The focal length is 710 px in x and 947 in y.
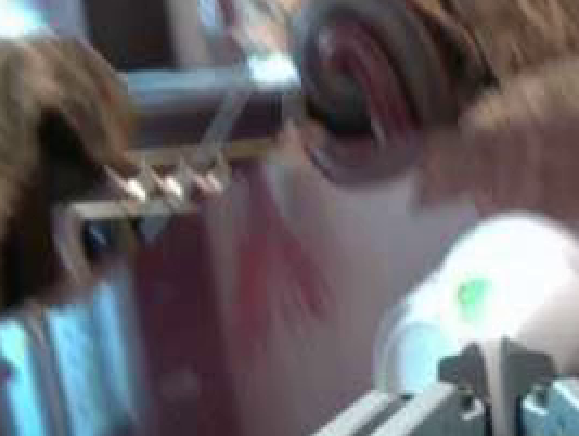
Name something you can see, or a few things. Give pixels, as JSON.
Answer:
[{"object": "cup", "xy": [495, 293]}]

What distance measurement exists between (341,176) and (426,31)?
63.5cm

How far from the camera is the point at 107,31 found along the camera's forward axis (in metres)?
2.465

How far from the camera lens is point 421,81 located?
1308 millimetres

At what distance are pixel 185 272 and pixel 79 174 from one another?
644mm

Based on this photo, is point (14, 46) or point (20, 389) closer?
point (20, 389)

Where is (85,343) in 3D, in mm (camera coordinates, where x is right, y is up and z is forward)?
(-126, -59, 497)

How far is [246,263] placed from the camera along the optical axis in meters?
0.570

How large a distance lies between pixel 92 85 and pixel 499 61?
72.4cm

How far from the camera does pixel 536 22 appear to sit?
138.1 centimetres

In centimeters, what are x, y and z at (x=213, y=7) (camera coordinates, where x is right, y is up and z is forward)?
(-23.4, 51.4, 234.8)

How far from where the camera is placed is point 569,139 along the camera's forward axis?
0.679 m

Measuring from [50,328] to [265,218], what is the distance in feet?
0.669

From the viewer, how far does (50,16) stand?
2422mm

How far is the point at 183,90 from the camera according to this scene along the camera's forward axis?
1829 millimetres

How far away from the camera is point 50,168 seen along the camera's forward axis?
1.113m
